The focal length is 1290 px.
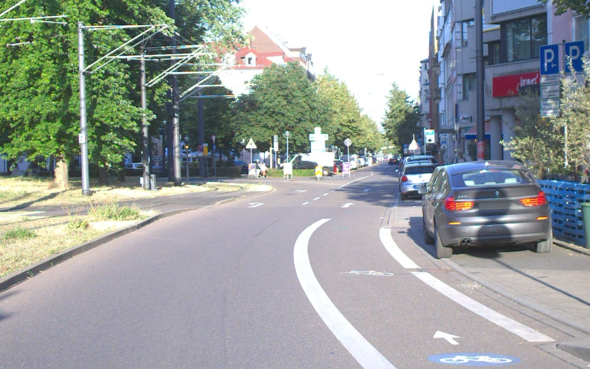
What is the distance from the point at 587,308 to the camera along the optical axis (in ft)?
45.1

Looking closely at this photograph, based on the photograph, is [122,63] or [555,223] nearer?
[555,223]

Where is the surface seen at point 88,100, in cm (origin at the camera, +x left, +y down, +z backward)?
(898, -365, -5630)

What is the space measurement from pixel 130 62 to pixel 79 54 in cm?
228

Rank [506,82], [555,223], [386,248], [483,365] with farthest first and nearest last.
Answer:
[506,82] > [386,248] > [555,223] > [483,365]

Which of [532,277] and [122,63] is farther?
[122,63]

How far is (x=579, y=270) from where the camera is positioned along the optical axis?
18.0 metres

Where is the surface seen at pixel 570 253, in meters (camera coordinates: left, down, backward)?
(-4.40, 1.09, -20.71)

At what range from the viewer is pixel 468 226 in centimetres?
2074

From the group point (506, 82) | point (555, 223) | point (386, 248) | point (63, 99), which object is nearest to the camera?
point (555, 223)

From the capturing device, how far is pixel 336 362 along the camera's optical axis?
10.2 metres

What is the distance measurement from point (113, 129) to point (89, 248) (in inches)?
1381

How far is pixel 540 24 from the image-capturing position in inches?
2339

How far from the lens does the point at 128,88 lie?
188ft

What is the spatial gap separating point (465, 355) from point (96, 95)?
4368 cm

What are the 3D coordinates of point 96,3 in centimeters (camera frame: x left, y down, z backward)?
(847, -765, -5503)

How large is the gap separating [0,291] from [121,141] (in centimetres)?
4342

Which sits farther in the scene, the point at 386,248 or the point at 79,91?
the point at 79,91

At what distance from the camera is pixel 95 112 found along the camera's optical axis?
52.8 m

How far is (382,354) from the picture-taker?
10.6 meters

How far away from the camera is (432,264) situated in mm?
20129

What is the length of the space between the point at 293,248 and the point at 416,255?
2.54m

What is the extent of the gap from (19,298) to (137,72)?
45.1 meters
